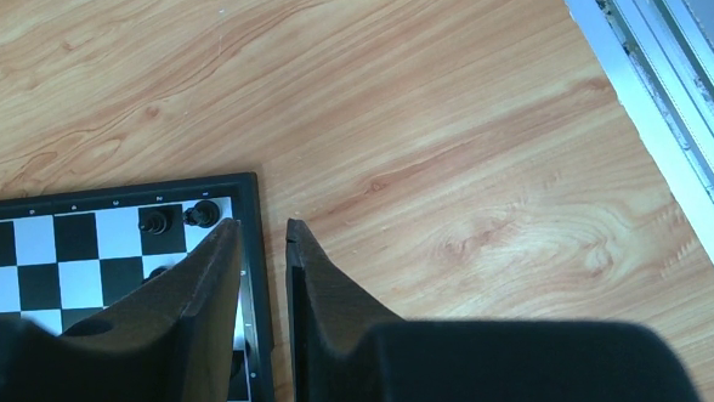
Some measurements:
Prompt: How far is it from the fingertips to the board seen at column 63, row 256, in cm?
Response: 25.4 centimeters

Prompt: How far to the left or right of where the gripper is pointing is the small black pawn seen at column 203, row 214, in cm?
Response: 4.3 centimeters left

Prompt: how far in front of the tool tip is the small black pawn seen at column 203, row 214, along the approach
Answer in cm.
Response: 10.3 centimeters

